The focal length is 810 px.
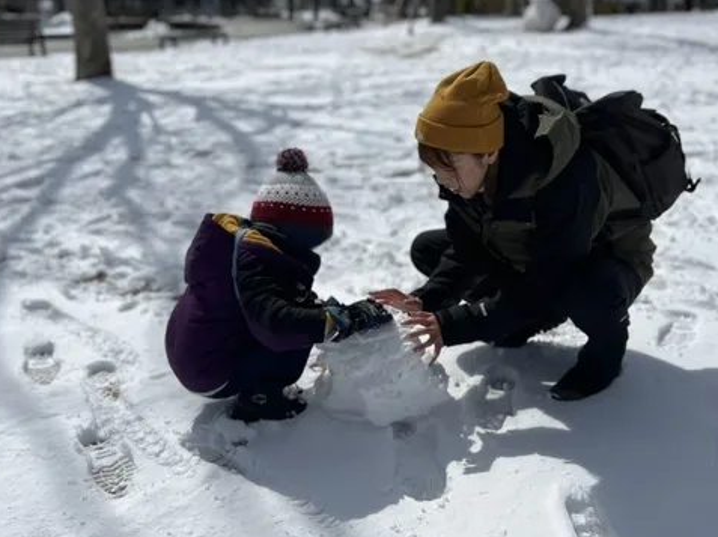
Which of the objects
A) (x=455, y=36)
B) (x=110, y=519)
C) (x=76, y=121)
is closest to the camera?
(x=110, y=519)

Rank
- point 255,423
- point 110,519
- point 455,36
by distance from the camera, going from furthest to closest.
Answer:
point 455,36 → point 255,423 → point 110,519

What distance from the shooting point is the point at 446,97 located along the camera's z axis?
209 centimetres

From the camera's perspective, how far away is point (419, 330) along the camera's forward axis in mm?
2394

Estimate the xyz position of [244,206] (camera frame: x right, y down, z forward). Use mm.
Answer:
(-633, -340, 4496)

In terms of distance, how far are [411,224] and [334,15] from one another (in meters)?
31.6

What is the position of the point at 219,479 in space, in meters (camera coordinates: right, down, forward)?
(-0.37, 0.56, 2.13)

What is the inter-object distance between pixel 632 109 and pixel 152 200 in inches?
120

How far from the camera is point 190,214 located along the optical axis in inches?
174

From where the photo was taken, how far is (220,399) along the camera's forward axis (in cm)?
251

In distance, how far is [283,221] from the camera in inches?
89.0

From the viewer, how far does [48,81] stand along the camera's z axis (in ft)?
33.0

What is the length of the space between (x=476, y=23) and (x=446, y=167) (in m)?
19.7

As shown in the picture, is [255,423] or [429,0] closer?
[255,423]

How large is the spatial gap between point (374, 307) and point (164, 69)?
983cm

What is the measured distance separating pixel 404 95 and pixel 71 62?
6.80 meters

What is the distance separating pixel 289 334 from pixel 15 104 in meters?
7.17

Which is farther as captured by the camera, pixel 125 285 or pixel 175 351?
pixel 125 285

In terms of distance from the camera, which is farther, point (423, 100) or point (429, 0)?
point (429, 0)

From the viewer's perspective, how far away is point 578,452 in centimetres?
219

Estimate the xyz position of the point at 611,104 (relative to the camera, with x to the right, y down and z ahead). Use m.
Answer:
(0.73, -0.47, 2.34)

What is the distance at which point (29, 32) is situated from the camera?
16381 mm

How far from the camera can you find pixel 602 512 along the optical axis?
6.42ft
